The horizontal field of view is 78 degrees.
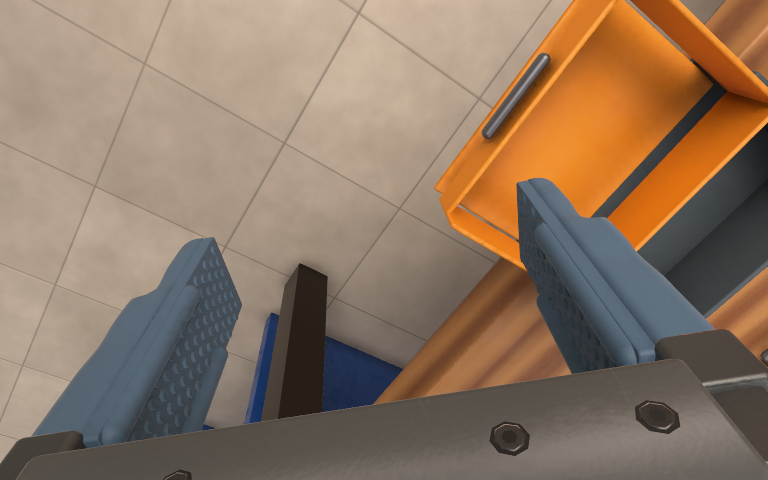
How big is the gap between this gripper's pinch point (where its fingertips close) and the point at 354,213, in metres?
0.96

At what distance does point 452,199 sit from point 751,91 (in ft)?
0.51

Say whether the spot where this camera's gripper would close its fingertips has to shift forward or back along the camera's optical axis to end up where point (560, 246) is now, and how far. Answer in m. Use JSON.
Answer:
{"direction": "back", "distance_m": 0.044}

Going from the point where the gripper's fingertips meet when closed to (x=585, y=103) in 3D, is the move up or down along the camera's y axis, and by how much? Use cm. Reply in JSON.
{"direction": "up", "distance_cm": 8.1}

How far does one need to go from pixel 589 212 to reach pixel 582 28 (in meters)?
0.12

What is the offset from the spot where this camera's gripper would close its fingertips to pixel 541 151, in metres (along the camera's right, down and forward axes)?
(0.099, -0.056, 0.132)

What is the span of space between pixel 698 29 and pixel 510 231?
0.15m

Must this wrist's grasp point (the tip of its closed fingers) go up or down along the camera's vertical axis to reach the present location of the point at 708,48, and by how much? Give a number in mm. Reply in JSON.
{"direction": "up", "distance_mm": 92}

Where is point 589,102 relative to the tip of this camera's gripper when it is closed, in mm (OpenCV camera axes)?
(123, -82, 119)

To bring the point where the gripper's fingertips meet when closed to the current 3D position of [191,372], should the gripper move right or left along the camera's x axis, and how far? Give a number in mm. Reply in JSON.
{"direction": "left", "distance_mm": 45}

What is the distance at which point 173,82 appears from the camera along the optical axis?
0.93 metres

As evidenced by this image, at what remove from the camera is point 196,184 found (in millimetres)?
1040

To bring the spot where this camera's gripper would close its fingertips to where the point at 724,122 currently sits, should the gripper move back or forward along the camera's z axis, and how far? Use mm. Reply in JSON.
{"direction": "forward", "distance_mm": 99}

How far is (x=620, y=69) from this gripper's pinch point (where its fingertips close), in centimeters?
20.2

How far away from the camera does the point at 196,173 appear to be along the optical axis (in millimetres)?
1028

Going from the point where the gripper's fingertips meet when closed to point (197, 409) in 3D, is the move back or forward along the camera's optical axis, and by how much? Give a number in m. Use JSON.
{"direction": "back", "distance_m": 0.036}

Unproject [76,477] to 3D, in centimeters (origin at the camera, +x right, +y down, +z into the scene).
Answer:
(-4.2, 3.3, 6.5)

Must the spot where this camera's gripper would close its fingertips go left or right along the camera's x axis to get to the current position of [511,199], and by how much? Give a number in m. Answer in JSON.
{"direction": "right", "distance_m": 0.085}

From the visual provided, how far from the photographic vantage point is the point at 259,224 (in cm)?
110.1

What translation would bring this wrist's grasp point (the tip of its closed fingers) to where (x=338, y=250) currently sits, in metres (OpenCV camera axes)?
(-0.107, 0.023, 0.999)
